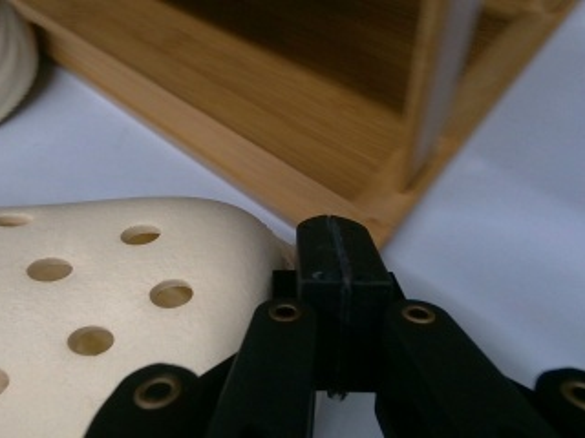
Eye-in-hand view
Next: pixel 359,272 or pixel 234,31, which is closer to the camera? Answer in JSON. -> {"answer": "pixel 359,272"}
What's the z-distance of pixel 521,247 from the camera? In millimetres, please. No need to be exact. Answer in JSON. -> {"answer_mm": 153}
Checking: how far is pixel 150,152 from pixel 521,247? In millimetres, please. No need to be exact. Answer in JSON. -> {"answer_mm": 170}
